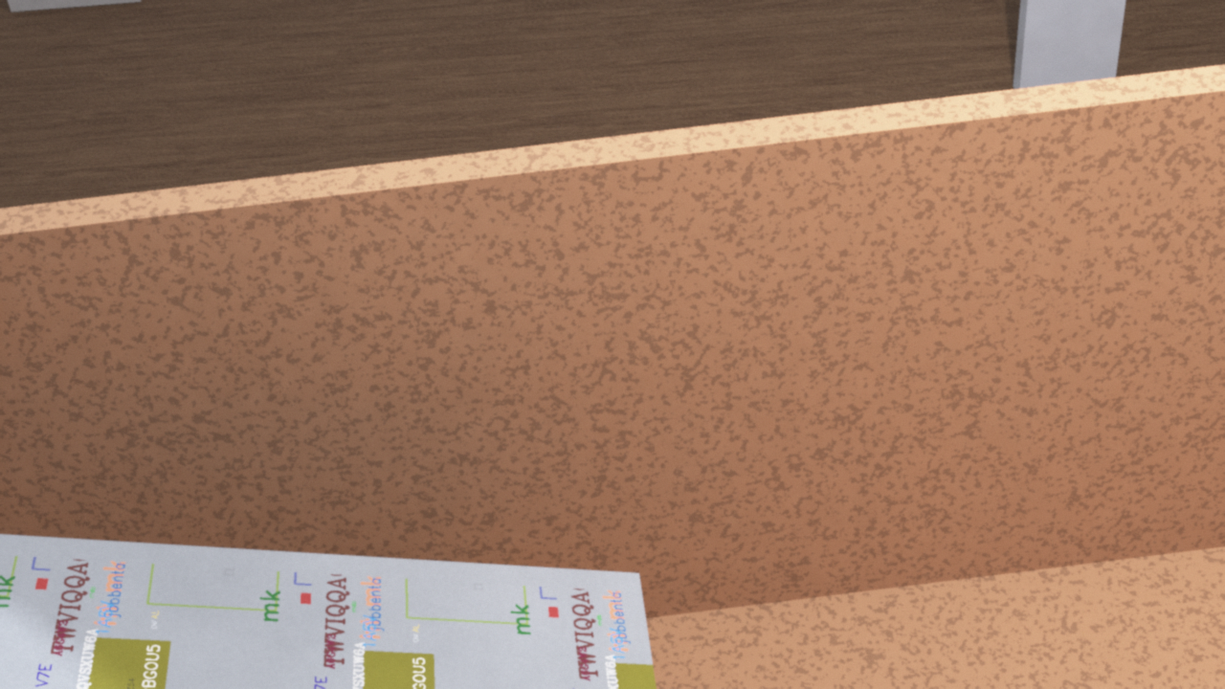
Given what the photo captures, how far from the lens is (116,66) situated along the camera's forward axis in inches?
105.51

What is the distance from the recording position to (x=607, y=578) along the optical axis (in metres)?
0.397

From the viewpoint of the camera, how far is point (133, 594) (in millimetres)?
365

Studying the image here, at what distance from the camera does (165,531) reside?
468 mm

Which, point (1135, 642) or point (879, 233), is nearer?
point (879, 233)

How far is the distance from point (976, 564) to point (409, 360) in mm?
190

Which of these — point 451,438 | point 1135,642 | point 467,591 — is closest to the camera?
point 467,591

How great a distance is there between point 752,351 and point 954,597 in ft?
0.386

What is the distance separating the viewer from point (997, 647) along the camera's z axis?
49.1 centimetres

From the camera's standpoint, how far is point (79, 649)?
0.351m

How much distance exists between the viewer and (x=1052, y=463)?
1.586 feet

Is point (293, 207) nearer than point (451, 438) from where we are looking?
Yes

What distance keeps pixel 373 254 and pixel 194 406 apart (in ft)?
0.227

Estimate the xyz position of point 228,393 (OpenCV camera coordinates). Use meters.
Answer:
(-0.101, 0.013, 0.438)

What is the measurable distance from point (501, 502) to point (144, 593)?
12.9 cm

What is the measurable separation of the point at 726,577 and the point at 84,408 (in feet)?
0.632

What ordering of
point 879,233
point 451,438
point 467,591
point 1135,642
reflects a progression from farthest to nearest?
1. point 1135,642
2. point 451,438
3. point 879,233
4. point 467,591

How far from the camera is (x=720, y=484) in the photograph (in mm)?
476

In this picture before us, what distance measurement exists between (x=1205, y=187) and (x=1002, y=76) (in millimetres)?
2097

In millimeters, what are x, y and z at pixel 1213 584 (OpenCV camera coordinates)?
(182, 73, 503)

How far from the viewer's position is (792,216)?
0.419 m

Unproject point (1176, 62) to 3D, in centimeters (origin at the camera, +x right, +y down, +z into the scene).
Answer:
(82.8, -41.4, 243.8)
